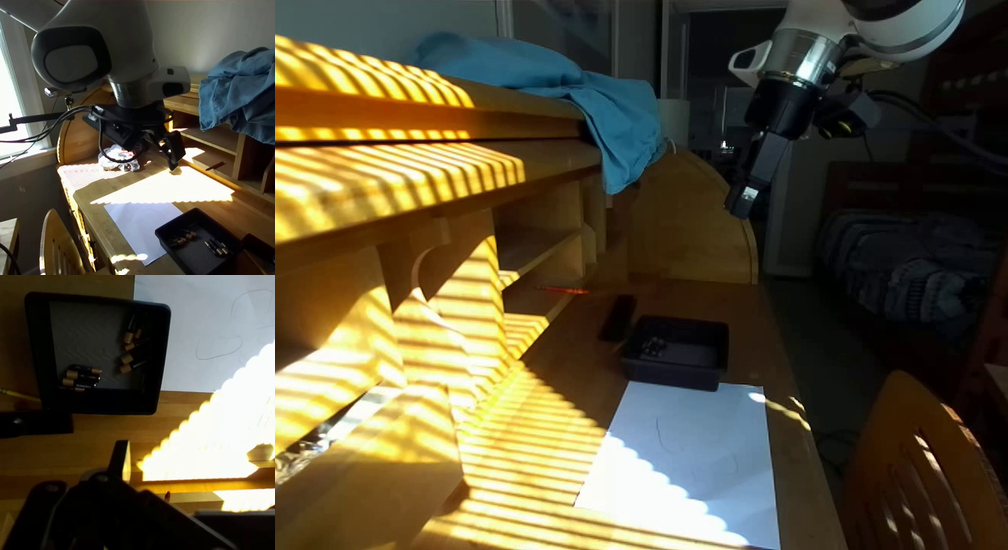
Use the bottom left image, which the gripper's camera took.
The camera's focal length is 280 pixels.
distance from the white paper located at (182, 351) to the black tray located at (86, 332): 0.14 meters
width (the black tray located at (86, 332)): 0.17 meters
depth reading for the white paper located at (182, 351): 0.43 meters
